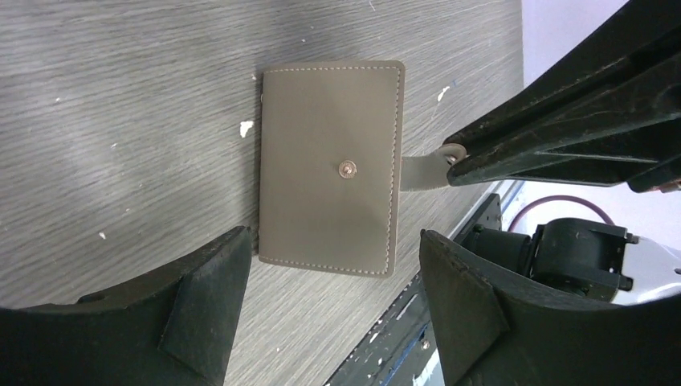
Find the distance between the point at (149, 183) and the camera.

6.0 inches

Find the distance between the point at (307, 75) and the camera.

6.9 inches

Find the distance between the point at (661, 108) and the camera.

4.2 inches

Find the distance between the point at (497, 216) and the camera.

18.9 inches

Find the distance between the point at (604, 48) and the camera.

4.6 inches

Find the distance between the point at (313, 45) and the camera.

8.4 inches

What's the z-distance of the point at (468, 179) from the camera?

6.1 inches

